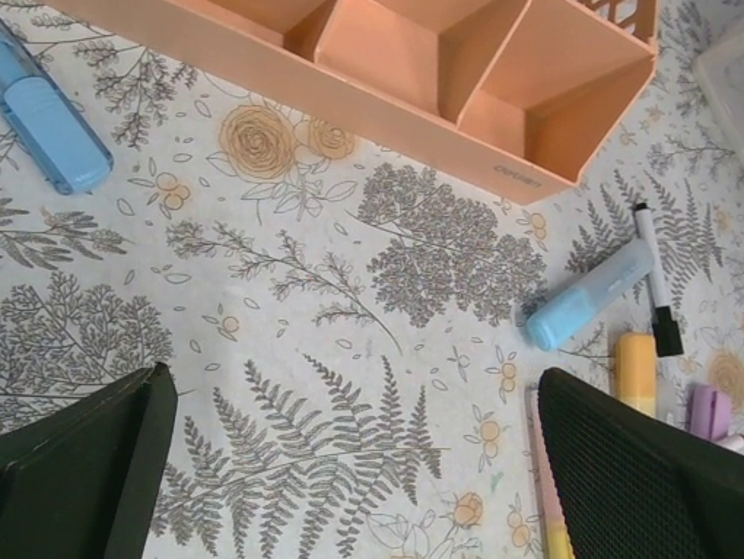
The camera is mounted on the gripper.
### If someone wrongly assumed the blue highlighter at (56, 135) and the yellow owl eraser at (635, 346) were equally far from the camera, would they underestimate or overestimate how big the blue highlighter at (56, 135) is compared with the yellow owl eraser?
overestimate

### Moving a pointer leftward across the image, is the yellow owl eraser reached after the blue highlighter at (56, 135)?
no

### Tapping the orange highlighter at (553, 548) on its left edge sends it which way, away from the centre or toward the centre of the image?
away from the centre

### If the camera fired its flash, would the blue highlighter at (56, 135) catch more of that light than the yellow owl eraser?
yes

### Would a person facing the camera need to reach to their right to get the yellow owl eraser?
no

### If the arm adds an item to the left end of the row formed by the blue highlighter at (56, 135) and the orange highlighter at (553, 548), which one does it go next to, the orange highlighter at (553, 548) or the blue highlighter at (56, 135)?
the blue highlighter

